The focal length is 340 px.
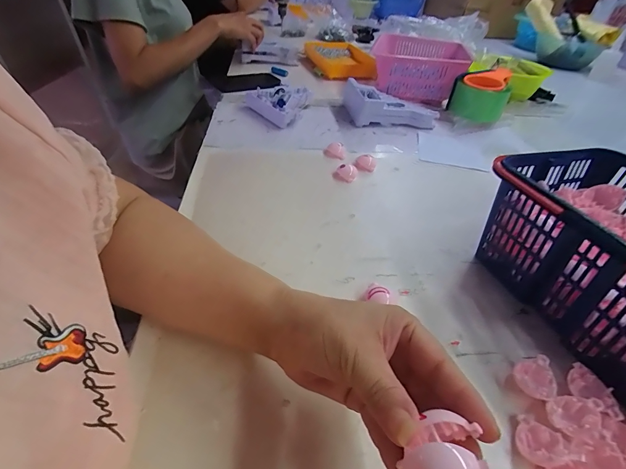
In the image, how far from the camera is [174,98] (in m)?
0.915

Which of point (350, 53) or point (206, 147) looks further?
point (350, 53)

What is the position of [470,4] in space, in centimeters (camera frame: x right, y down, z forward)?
(66.2, -97.1, 144.8)

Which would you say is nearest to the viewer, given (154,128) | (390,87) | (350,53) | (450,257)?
(450,257)

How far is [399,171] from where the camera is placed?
0.541m

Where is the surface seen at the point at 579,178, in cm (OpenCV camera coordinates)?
(29.1, -6.1, 37.6)

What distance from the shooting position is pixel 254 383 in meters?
0.253

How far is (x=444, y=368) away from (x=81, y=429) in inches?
7.62

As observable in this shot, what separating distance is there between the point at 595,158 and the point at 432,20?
30.71 inches

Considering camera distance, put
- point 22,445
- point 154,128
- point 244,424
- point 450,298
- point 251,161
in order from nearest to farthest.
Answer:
point 22,445, point 244,424, point 450,298, point 251,161, point 154,128

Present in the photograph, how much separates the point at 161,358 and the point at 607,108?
1.230 m

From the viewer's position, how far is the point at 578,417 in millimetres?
248

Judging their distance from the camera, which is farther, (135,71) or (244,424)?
(135,71)

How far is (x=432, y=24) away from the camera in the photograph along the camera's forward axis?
958 millimetres

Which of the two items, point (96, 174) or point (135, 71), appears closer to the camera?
point (96, 174)

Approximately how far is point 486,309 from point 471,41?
1.076m

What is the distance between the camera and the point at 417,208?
0.454 m

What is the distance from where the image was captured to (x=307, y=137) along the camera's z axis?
60.2 cm

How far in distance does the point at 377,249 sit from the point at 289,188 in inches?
6.17

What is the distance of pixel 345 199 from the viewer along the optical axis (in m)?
0.465

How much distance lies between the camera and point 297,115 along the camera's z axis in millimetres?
631

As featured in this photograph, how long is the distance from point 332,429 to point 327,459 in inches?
0.71

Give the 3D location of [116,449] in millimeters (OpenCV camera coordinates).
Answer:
(-107, 117, 187)
